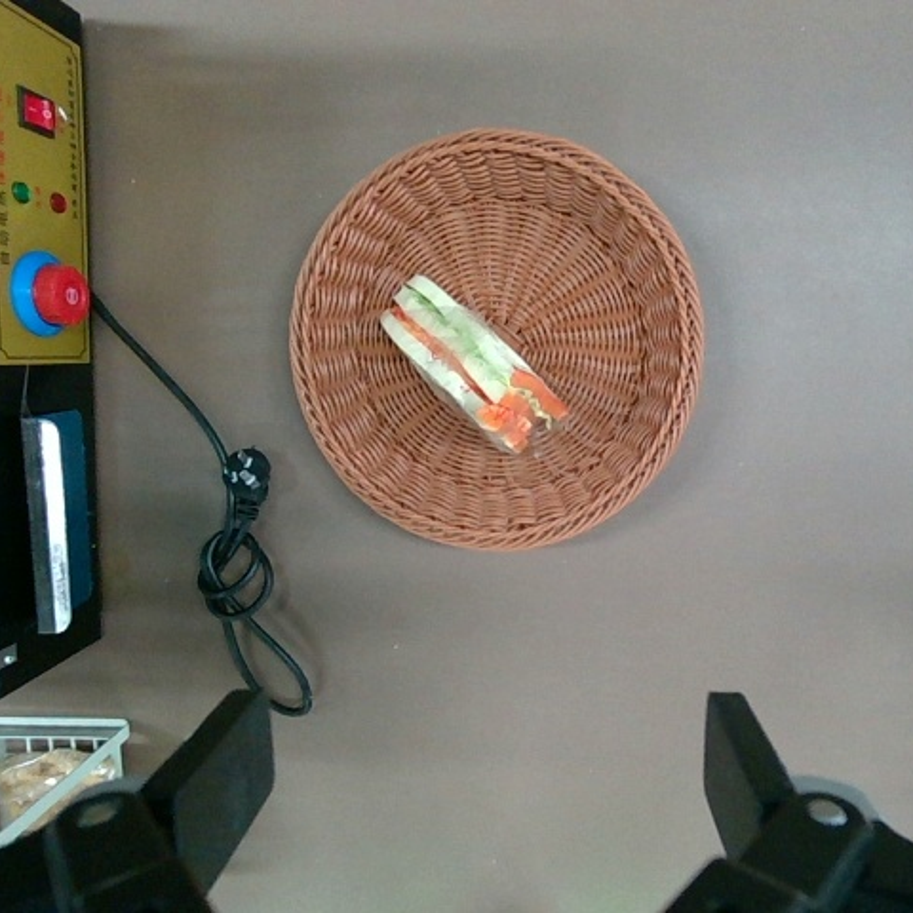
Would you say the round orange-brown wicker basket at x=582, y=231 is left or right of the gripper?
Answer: right
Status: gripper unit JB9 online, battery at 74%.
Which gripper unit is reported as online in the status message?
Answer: The status message reports that gripper unit JB9 is online.
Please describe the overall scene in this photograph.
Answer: A round woven basket holding a wrapped sandwich-like item rests on a plain grey surface. To the left are a black and gold control panel with a red button and a black power cord with a plug, and part of a pale plastic basket is visible at the lower left. Two dark gripper fingers extend into view along the bottom edge.
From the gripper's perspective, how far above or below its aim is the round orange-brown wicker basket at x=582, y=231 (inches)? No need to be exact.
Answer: up by 6
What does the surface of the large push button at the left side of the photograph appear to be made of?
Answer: The push button appears to be made of plastic.
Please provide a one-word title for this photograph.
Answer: Workspace
